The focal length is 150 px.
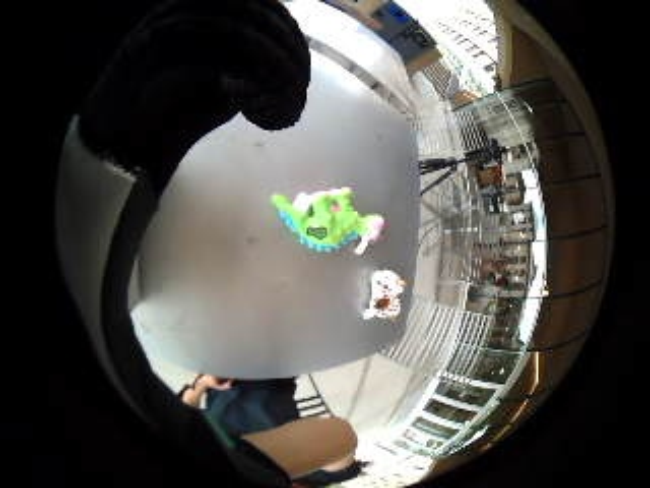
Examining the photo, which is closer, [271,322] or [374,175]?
[271,322]

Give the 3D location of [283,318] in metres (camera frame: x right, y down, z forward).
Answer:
(-0.116, 0.207, 0.343)

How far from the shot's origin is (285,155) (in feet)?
1.072

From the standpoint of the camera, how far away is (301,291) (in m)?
0.367

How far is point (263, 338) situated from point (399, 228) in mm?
572

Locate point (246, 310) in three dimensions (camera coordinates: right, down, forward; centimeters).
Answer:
(-18.7, 16.9, 29.6)

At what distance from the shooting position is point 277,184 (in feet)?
1.059

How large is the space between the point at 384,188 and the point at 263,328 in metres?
0.562

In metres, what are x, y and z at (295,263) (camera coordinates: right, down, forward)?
(-0.082, 0.067, 0.356)

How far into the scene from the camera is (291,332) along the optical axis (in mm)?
355

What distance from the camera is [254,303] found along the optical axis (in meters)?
0.307

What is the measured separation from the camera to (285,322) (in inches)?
13.63

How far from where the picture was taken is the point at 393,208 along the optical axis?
1.754 feet

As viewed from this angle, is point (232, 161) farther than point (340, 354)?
No

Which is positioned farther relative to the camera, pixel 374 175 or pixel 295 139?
pixel 374 175

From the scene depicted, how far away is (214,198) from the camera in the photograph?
0.252m

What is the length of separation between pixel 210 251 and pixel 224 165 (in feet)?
0.574

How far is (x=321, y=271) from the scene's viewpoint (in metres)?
0.394

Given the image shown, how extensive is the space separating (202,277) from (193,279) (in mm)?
19

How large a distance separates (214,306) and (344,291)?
0.340 meters

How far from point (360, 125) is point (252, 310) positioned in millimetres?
629
